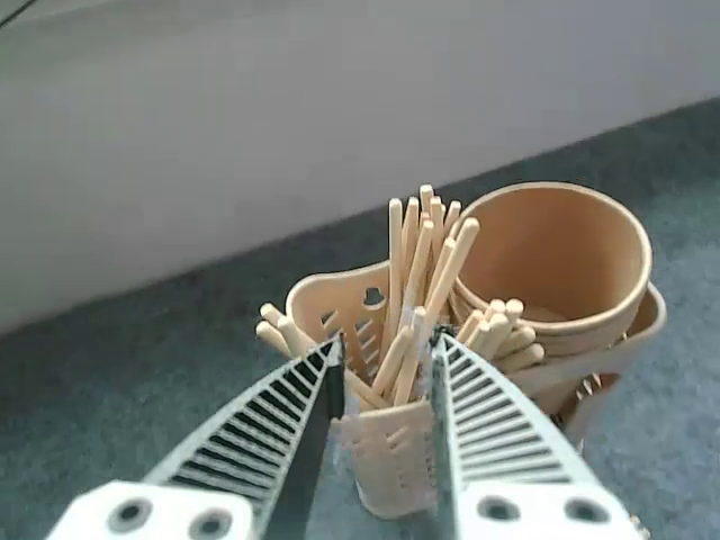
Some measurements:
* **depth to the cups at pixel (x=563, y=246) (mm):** 229
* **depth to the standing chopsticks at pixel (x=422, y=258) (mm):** 205
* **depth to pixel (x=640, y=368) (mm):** 348
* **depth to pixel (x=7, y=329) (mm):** 456
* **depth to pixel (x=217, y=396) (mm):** 382
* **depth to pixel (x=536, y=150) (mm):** 509
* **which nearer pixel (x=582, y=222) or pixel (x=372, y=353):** pixel (x=582, y=222)
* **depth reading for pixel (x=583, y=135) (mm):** 514
